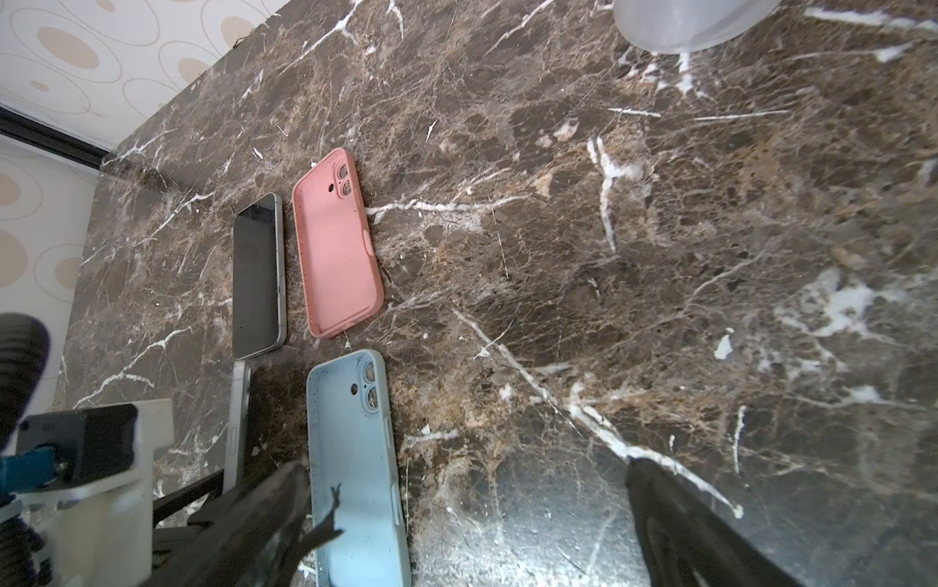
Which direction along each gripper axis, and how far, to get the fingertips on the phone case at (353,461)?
It's 81 mm left, 121 mm down and 98 mm forward.
